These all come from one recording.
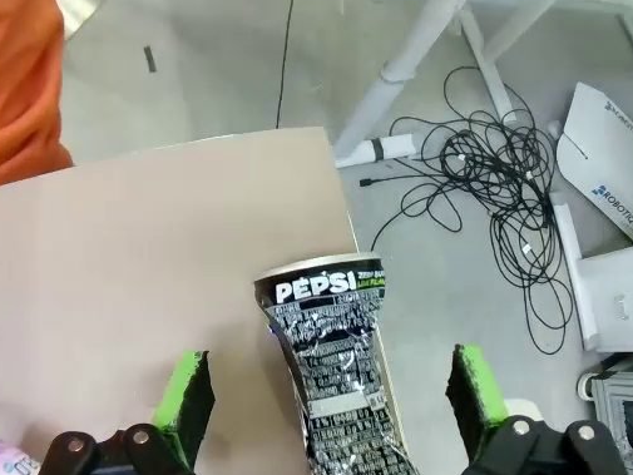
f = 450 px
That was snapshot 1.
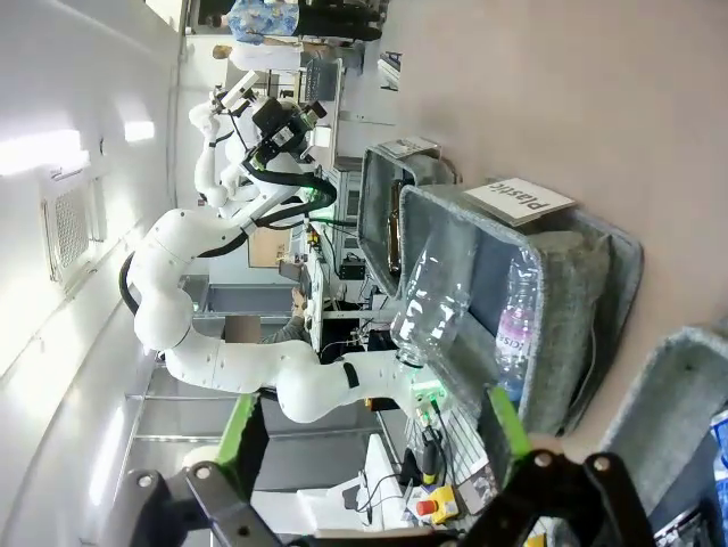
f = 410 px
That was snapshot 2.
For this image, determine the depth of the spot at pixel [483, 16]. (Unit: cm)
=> about 48.9 cm
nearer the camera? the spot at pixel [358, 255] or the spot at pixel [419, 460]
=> the spot at pixel [419, 460]
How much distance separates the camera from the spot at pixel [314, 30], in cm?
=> about 327.0 cm
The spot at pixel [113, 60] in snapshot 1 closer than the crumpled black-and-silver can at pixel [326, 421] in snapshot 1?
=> no
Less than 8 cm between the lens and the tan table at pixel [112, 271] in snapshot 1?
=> no
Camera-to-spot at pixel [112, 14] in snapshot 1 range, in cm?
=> about 110.2 cm
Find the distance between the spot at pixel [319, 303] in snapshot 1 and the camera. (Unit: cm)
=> about 15.3 cm
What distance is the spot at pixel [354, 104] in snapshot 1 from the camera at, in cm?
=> about 119.1 cm
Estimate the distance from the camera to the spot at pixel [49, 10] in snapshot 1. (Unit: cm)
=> about 19.0 cm
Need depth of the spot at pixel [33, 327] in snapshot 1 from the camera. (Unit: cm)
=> about 17.5 cm
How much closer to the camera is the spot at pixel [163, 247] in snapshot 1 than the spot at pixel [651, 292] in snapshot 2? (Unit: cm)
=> 8.2 cm
